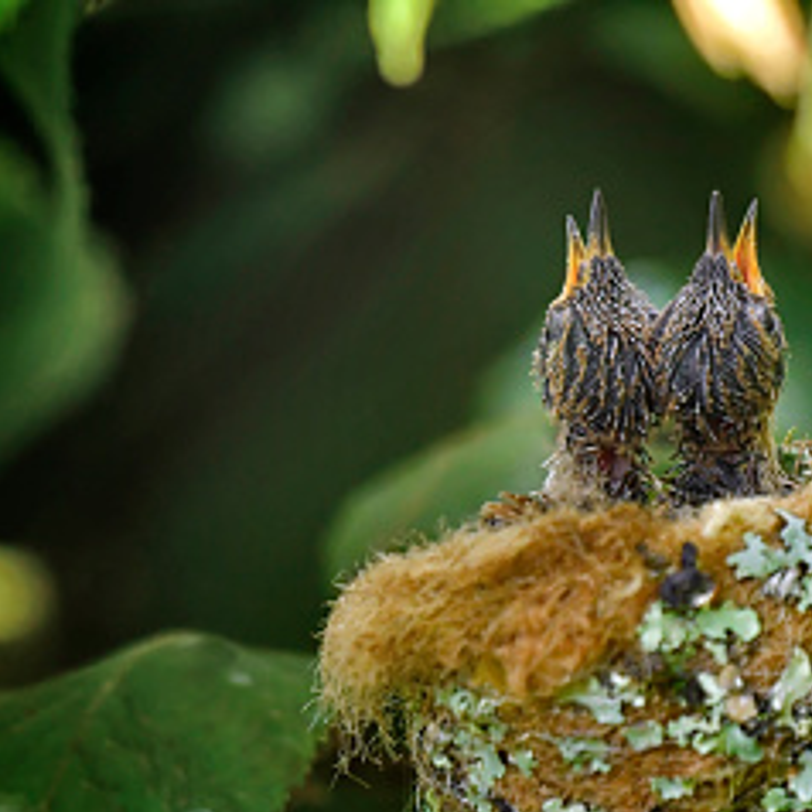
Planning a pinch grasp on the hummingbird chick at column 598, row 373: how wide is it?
0.4 inches

